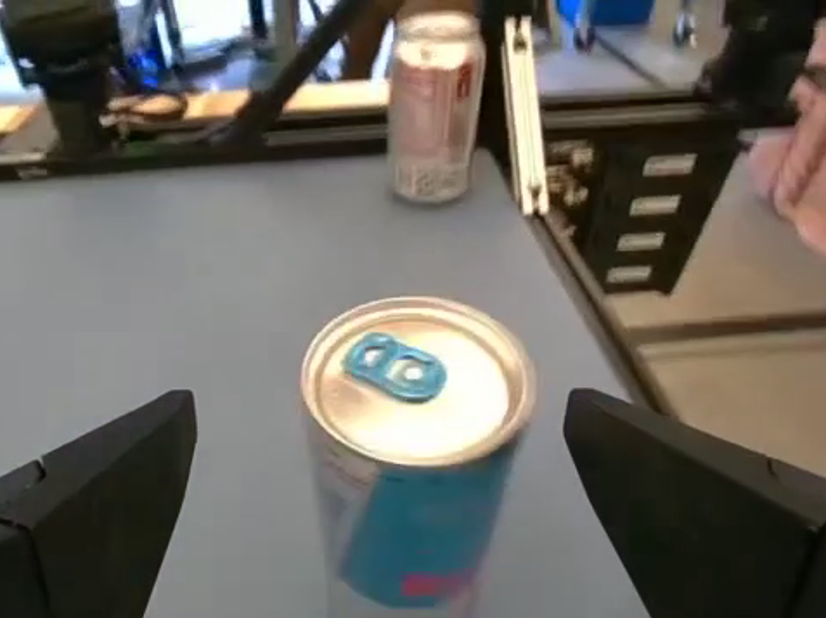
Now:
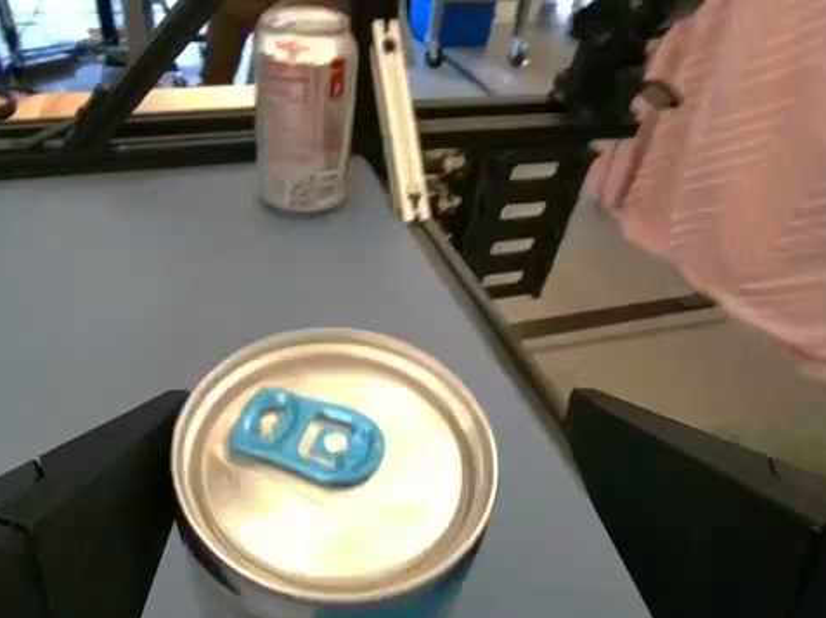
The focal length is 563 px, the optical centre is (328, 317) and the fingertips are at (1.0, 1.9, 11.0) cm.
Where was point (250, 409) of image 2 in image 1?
[359, 345]
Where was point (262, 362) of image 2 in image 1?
[373, 316]
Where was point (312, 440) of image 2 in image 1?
[398, 370]
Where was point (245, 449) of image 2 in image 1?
[351, 370]
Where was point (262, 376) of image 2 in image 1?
[372, 326]
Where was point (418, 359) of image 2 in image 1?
[484, 322]
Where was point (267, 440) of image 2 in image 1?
[367, 366]
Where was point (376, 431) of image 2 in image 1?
[442, 369]
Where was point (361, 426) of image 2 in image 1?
[433, 365]
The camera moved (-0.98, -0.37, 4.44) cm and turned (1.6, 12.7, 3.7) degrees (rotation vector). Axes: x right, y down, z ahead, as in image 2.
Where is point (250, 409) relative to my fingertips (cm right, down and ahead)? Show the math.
Match in image 1: (359, 345)
Lens distortion: small
With the camera's turn undone = (359, 345) rotated by (-1.6, -12.7, -3.7) degrees = (236, 363)
Shift in y = 363 - 409 = -46 px
Pixels from centre = 363 - 317 = 46 px
Depth = (focal length · move down - pixels from centre · move ahead) / shift = (563 · (-0.37) - 46 · 4.44) / (-46) = (-208.31 - 204.24) / (-46) = -412.55 / (-46) = 9.0 cm
Right of the camera = (x - centre x) · depth / focal length = (250 - 328) · 9.0 / 563 = -1.2 cm
Down from the camera = (y - centre y) · depth / focal length = (409 - 317) · 9.0 / 563 = 1.5 cm
Offset = (right, down, depth) - fingertips = (-1.2, 1.5, 9.0) - (1.0, 1.9, 11.0) = (-2.2, -0.4, -2.0) cm
Would closing now pinch that exact spot? maybe
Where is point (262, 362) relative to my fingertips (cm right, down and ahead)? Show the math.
Match in image 1: (373, 316)
Lens distortion: small
With the camera's turn undone = (373, 316) rotated by (-1.6, -12.7, -3.7) degrees = (248, 333)
Shift in y = 333 - 362 = -29 px
Pixels from centre = 333 - 317 = 16 px
Depth = (focal length · move down - pixels from centre · move ahead) / shift = (563 · (-0.37) - 16 · 4.44) / (-29) = (-208.31 - 71.04) / (-29) = -279.35 / (-29) = 9.6 cm
Right of the camera = (x - centre x) · depth / focal length = (262 - 328) · 9.6 / 563 = -1.1 cm
Down from the camera = (y - centre y) · depth / focal length = (362 - 317) · 9.6 / 563 = 0.8 cm
Offset = (right, down, depth) - fingertips = (-1.1, 0.8, 9.6) - (1.0, 1.9, 11.0) = (-2.1, -1.1, -1.4) cm
Would closing now pinch that exact spot? maybe
